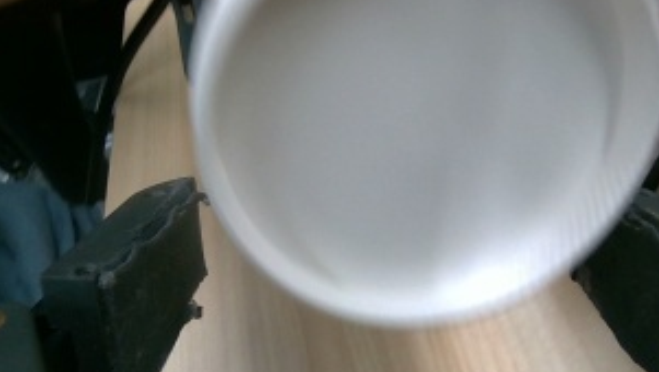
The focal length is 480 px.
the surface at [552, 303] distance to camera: 0.22 m
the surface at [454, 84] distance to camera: 0.07 m
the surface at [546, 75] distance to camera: 0.07 m
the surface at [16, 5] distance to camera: 0.34 m
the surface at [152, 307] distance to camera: 0.08 m
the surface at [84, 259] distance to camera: 0.07 m
